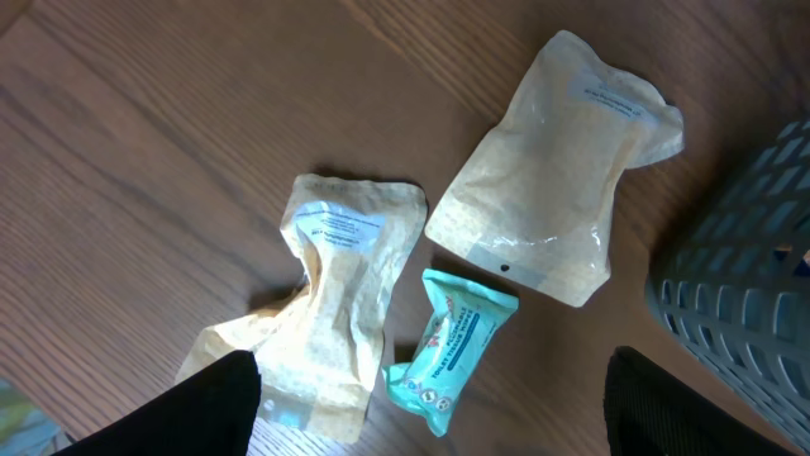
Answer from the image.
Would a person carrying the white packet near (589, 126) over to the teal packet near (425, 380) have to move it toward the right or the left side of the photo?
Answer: left
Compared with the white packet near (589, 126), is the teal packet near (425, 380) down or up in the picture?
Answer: down
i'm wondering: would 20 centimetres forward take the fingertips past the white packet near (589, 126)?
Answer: no
